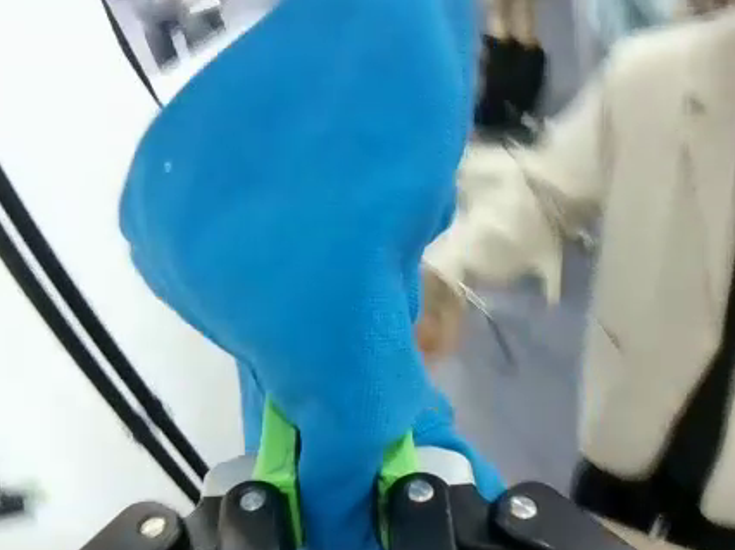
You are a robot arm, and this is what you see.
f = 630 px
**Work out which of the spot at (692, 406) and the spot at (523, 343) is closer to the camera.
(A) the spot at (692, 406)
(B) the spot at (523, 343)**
(A) the spot at (692, 406)

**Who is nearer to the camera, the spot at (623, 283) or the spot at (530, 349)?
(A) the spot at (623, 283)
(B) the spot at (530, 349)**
(A) the spot at (623, 283)

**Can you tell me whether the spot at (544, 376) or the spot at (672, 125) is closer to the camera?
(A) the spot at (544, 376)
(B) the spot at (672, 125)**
(B) the spot at (672, 125)

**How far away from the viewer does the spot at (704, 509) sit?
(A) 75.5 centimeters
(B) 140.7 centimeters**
(A) 75.5 centimeters

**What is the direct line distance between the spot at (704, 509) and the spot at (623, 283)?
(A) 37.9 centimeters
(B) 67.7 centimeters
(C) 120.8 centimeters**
(A) 37.9 centimeters

